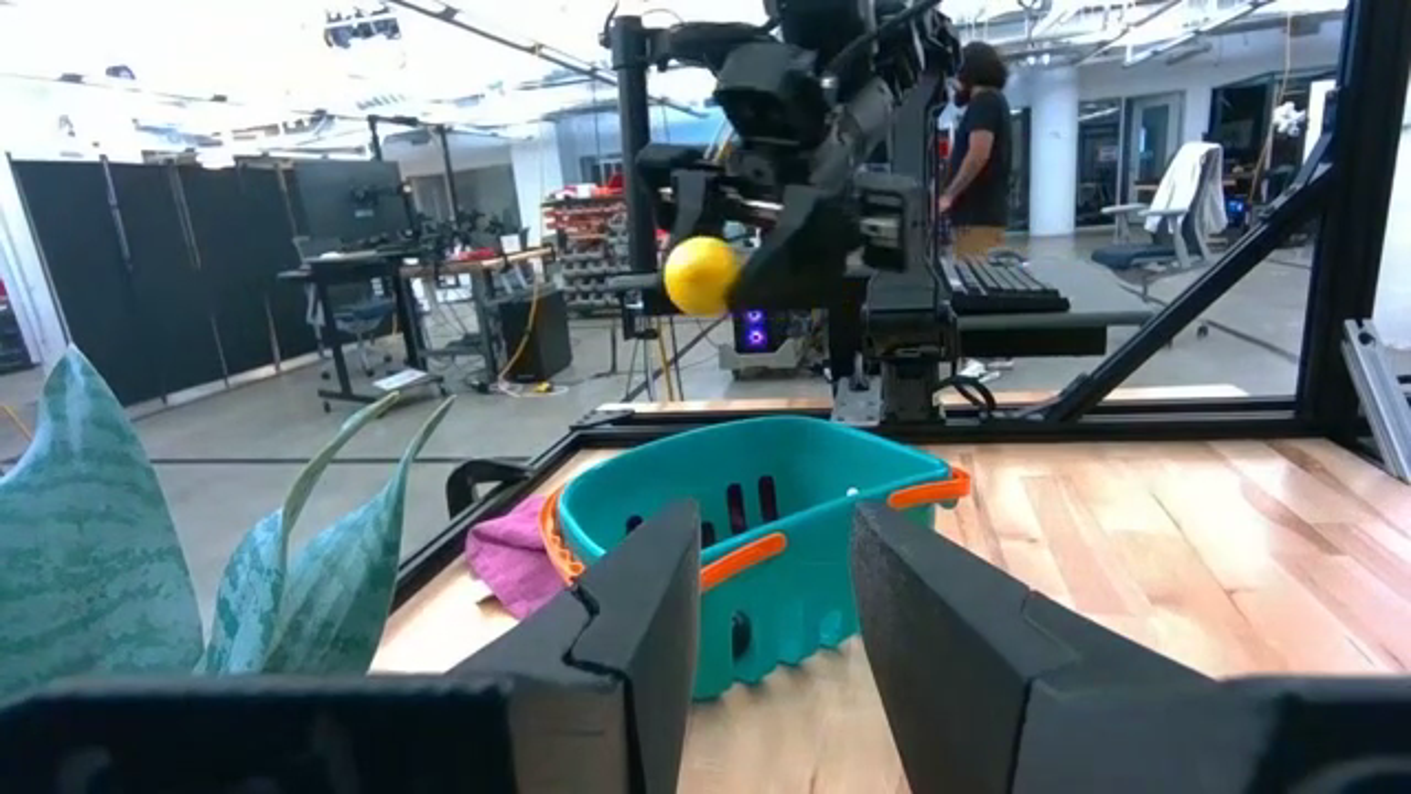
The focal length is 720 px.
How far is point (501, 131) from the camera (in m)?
4.812
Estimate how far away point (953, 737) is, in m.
0.071
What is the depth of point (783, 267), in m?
0.380
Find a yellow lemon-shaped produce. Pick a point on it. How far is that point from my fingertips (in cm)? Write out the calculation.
Where the fingertips would meet: pixel (777, 529), depth ≈ 11.0 cm
Yellow lemon-shaped produce: pixel (702, 265), depth ≈ 36.1 cm
Ahead = object depth − fingertip depth = 36.1 − 11.0 = 25.1 cm
Right of the fingertips ≈ -1.5 cm
Down from the fingertips ≈ -8.9 cm
Straight-line distance = √(ahead² + right² + down²) = √(25.1² + (-1.5)² + (-8.9)²) = 26.7 cm
